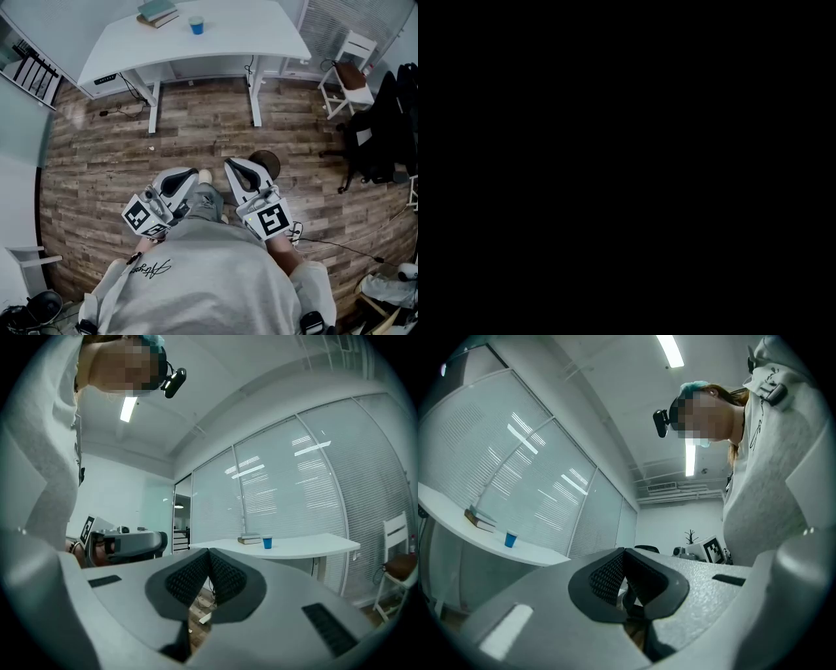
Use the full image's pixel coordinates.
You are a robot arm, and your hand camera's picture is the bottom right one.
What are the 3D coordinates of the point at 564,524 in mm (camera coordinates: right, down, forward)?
(-768, 325, 1094)

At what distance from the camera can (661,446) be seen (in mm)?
2256

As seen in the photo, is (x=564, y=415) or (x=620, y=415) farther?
(x=620, y=415)

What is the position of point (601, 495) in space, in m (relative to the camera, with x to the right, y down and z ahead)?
(-0.449, -0.078, 1.830)

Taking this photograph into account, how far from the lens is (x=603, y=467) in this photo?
76.51 inches

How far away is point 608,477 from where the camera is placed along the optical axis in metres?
2.070

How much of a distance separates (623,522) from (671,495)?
1770 millimetres

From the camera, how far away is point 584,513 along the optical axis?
141.0 centimetres

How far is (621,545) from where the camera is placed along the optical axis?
2.225 m

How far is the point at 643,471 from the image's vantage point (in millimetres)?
3094

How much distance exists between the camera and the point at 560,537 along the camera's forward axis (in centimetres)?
102.4

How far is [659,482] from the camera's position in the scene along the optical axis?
334.6cm

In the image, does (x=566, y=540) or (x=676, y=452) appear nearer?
(x=566, y=540)

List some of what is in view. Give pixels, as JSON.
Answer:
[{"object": "cup", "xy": [511, 539]}]

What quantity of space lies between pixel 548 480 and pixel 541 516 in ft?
1.357

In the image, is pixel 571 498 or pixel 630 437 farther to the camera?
pixel 630 437

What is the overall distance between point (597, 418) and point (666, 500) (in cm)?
308.9

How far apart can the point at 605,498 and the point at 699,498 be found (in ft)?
10.230
